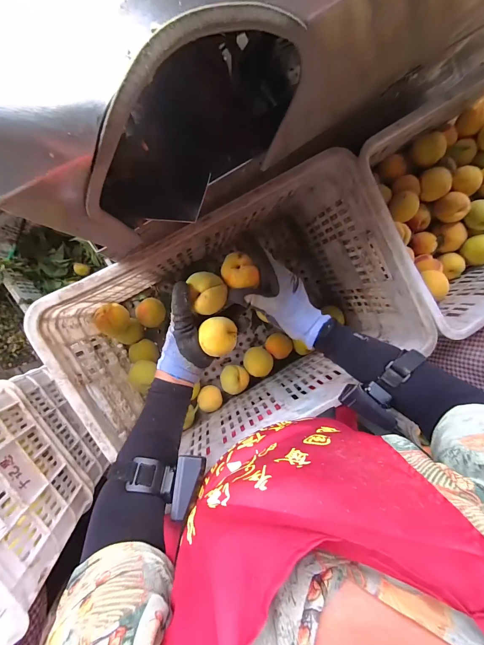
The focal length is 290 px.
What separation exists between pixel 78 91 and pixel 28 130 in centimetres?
2.7

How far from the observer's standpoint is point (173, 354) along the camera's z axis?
0.41 meters

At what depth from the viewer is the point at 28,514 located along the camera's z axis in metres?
0.52

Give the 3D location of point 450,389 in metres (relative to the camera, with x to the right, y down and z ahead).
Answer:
(0.248, 0.080, 0.345)

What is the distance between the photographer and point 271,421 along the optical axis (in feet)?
1.56

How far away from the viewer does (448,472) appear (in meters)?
0.23

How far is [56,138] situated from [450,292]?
723 mm

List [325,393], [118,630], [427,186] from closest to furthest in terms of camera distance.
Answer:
[118,630], [325,393], [427,186]

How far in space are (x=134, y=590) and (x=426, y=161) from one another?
83.9 cm

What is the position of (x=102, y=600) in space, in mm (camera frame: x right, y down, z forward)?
(-104, 208, 217)

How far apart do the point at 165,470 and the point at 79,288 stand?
0.875 feet

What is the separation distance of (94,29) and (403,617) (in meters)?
0.32

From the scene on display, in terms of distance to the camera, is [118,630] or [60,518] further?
[60,518]

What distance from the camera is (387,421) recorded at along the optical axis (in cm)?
36.4

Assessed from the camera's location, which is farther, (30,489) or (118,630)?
(30,489)

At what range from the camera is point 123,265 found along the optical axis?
0.40 metres

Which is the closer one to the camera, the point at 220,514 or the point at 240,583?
the point at 240,583

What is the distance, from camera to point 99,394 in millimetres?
467

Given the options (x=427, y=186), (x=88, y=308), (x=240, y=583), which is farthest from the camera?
(x=427, y=186)

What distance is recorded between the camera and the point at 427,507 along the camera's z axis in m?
0.20

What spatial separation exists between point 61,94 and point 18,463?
0.68 m

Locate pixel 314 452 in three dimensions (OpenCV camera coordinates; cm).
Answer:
(6.7, 12.0, 26.9)

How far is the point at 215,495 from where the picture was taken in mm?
250
